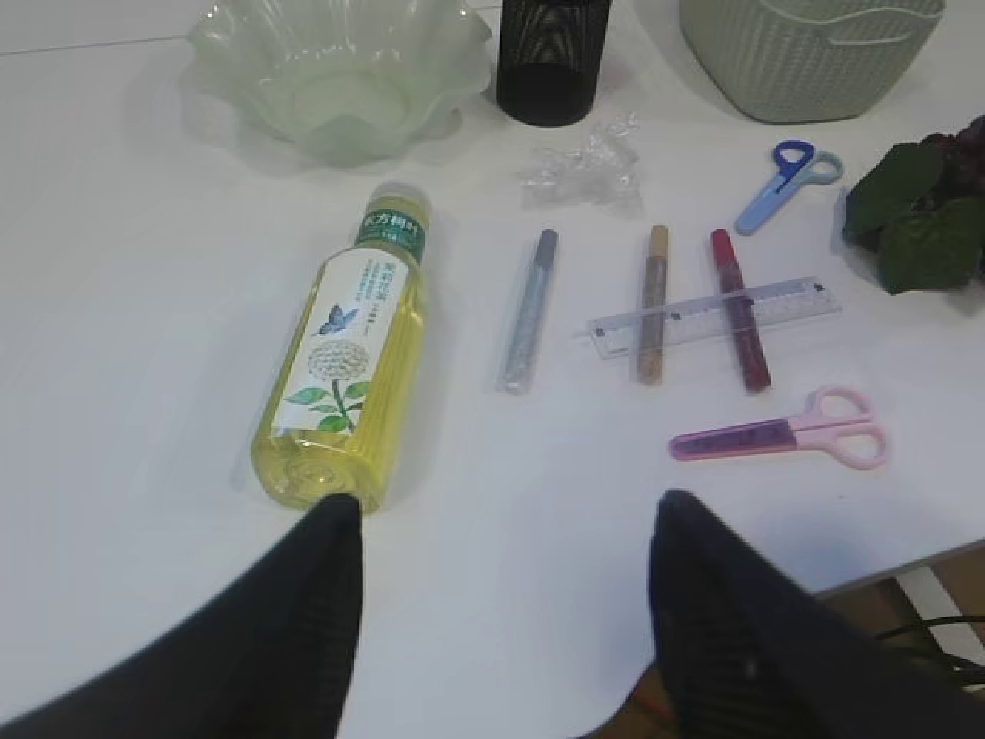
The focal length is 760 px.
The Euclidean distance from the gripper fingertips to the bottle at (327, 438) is 9 inches.
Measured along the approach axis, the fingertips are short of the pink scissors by 11 inches.
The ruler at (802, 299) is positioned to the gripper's right.
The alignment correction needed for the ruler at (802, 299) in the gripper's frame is 8 inches to the right and 3 inches down.
